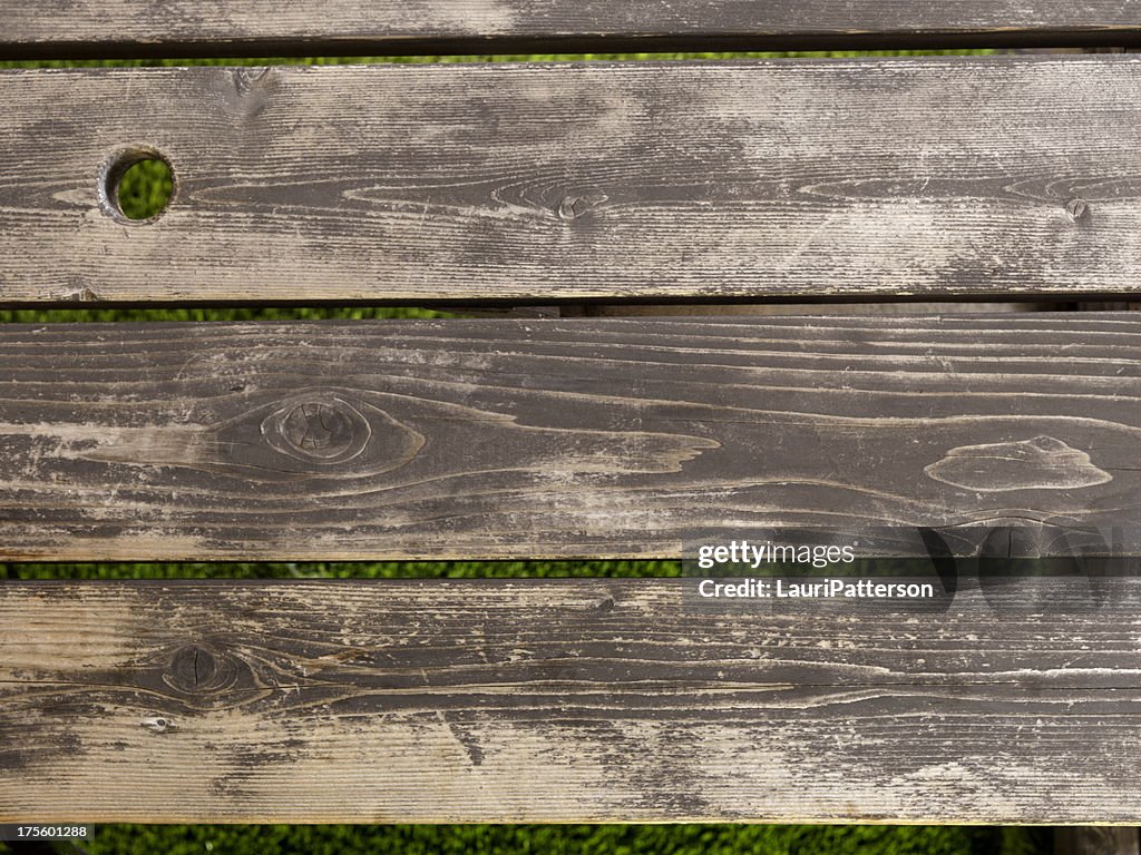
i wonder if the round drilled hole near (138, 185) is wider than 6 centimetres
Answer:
no
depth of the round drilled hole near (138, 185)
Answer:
67.6 centimetres
